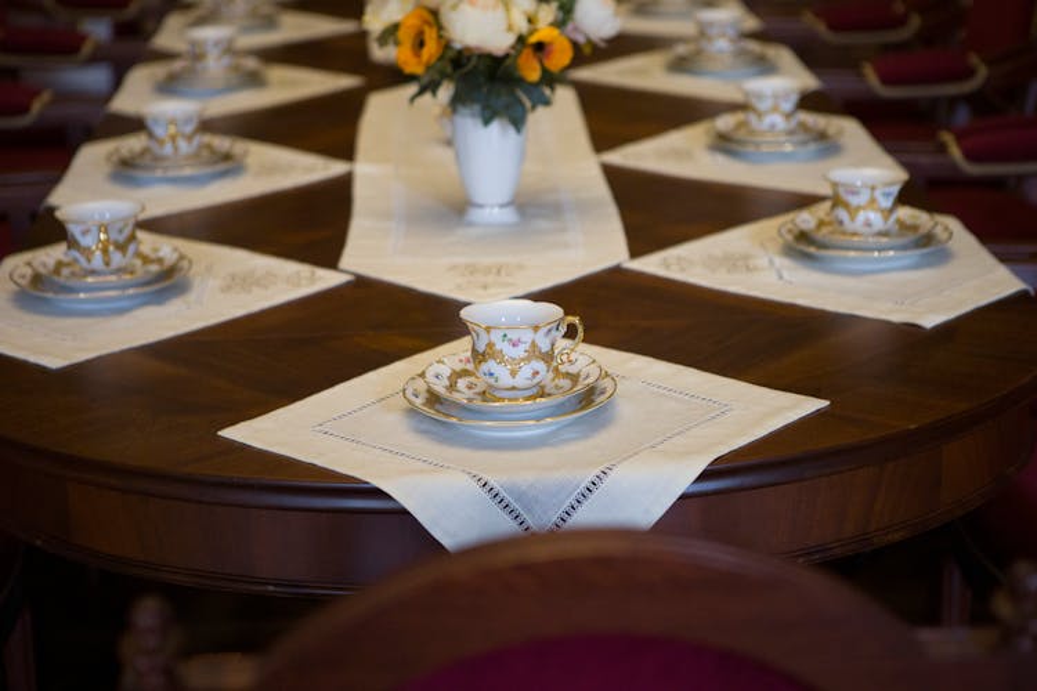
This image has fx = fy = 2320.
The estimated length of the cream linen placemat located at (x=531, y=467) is 2 ft.
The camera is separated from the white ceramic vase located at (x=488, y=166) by 9 ft.
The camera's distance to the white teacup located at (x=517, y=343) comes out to 7 ft.
